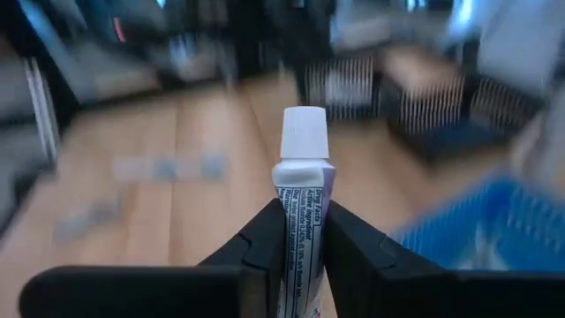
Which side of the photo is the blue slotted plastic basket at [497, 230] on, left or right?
right
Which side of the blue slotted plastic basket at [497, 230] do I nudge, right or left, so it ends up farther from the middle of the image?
left
